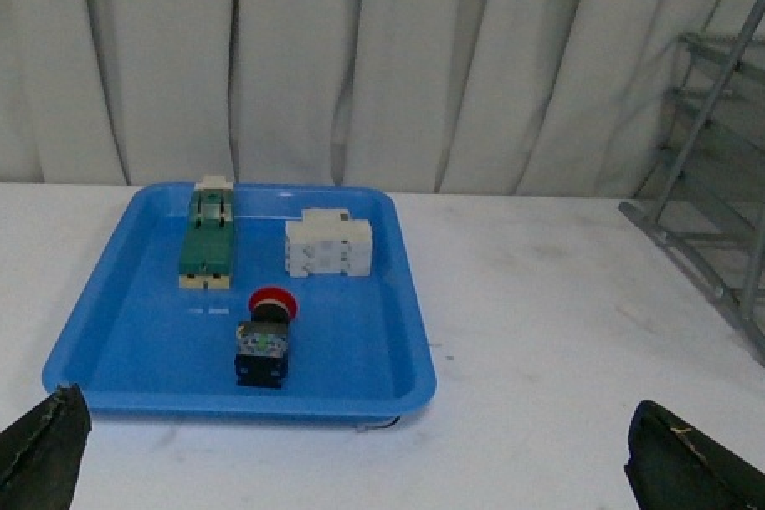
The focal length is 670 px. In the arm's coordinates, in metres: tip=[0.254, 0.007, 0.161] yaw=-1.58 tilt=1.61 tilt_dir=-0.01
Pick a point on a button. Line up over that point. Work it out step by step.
Button: at (268, 333)
Spot straight below the gripper: below the image
Gap right in the image: about -0.018 m
Gap up in the image: about 0.316 m
Image right, in the arm's axes = (cos(yaw), sin(yaw)) = (cos(-1.58), sin(-1.58)) = (-0.009, -1.000)
Image up, in the arm's axes = (-sin(yaw), cos(yaw)) = (1.000, -0.009)
Move = gap right * image right + gap up * image up = -0.018 * (-0.009, -1.000) + 0.316 * (1.000, -0.009) = (0.316, 0.015) m
New position = tip + move = (0.254, 0.007) + (0.316, 0.015) = (0.570, 0.022) m
Distance to move = sqrt(0.316^2 + 0.015^2) = 0.316 m
Already lined up (within 0.02 m)? 0.316 >= 0.02, so no
